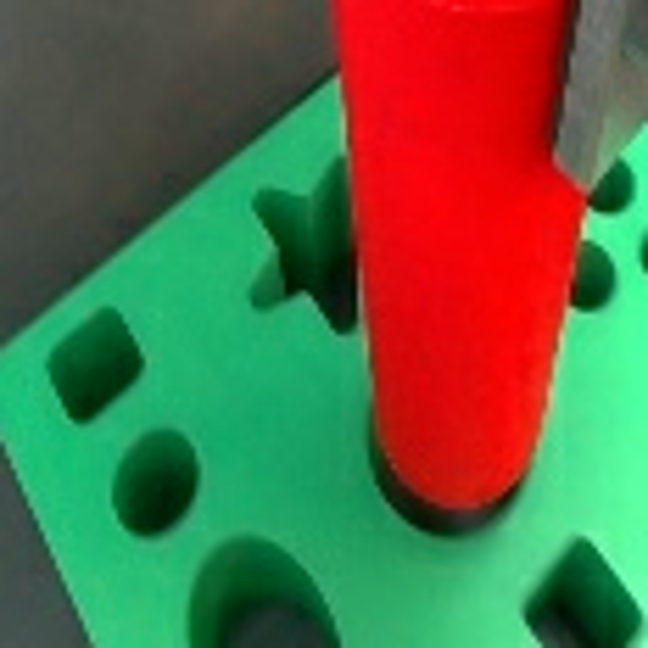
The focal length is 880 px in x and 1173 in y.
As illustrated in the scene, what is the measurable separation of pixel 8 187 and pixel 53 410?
0.083 metres

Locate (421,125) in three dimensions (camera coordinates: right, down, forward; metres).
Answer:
(0.015, -0.023, 0.131)

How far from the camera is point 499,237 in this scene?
0.487 feet

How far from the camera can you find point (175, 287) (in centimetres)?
30.7

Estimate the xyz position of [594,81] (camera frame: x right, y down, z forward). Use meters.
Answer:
(0.037, -0.025, 0.115)

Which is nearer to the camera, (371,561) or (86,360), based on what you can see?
(371,561)

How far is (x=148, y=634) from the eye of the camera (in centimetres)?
26.3

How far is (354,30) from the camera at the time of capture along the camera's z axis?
0.426ft

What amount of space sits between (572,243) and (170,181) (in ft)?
0.764

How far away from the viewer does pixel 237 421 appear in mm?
285

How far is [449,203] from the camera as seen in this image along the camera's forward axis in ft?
0.467

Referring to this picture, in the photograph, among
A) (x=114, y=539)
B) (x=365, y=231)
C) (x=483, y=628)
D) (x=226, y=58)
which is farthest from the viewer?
(x=226, y=58)

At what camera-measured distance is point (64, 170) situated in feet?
1.141

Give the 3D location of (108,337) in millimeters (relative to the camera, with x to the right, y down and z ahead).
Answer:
(-74, 3, 316)

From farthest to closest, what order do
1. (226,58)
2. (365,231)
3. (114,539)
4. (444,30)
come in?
(226,58), (114,539), (365,231), (444,30)

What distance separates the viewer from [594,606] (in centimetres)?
27.5

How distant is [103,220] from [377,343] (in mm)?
194

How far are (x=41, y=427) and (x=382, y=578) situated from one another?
11.4 centimetres

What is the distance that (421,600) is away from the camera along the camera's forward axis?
10.19 inches

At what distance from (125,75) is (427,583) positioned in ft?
0.634

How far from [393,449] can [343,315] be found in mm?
129

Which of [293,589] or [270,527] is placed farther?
[293,589]
